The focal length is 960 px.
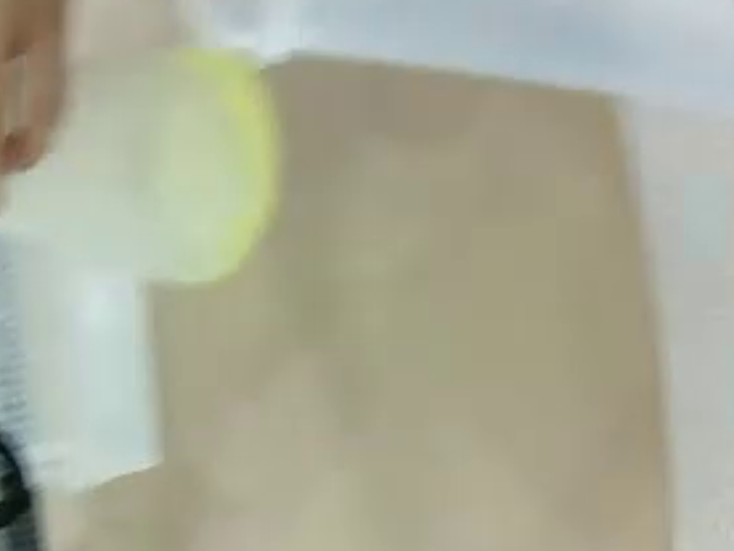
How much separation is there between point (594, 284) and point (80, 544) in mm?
632

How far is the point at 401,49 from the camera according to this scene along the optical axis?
0.156 m

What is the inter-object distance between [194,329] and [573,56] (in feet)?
1.650

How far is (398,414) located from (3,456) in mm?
359

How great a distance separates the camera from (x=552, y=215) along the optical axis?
0.412 meters

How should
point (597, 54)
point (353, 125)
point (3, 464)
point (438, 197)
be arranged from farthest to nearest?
point (3, 464), point (353, 125), point (438, 197), point (597, 54)

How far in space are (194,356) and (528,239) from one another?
0.308 metres

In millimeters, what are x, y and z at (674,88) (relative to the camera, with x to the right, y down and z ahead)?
(71, -43, 210)

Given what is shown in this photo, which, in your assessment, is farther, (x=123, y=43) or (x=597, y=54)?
(x=123, y=43)

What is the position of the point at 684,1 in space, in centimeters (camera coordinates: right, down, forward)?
(7.3, -6.2, 20.4)

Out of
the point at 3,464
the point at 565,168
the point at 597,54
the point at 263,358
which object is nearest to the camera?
the point at 597,54

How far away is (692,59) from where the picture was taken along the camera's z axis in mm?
208

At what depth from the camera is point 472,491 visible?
17.93 inches

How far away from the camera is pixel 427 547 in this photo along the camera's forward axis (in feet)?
1.584

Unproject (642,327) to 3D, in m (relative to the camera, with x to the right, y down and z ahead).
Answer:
(0.112, 0.019, 0.379)

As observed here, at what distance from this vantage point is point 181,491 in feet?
2.251

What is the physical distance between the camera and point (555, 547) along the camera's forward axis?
1.369 feet

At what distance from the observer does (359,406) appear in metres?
0.521

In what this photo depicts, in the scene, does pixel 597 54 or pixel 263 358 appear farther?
pixel 263 358

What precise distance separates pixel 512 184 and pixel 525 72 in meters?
0.251

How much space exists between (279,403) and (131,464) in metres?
0.179

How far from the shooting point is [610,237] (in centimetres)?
39.0
